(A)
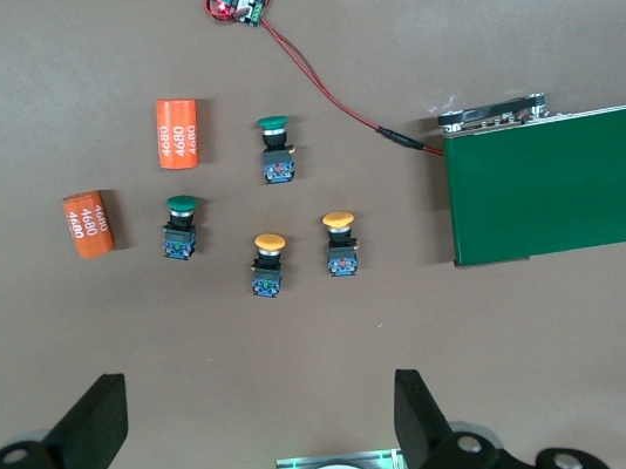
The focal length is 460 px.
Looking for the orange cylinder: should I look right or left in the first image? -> left
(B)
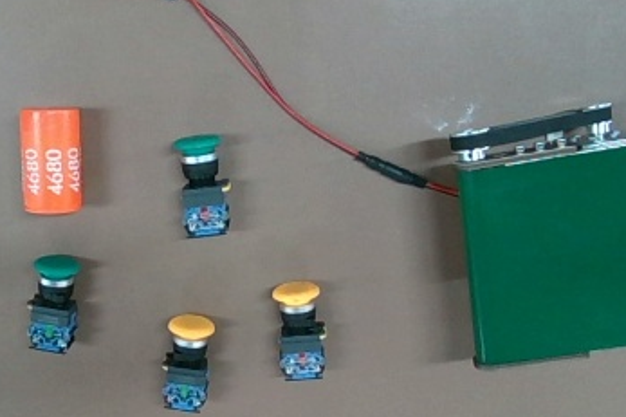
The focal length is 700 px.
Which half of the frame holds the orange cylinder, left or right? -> left
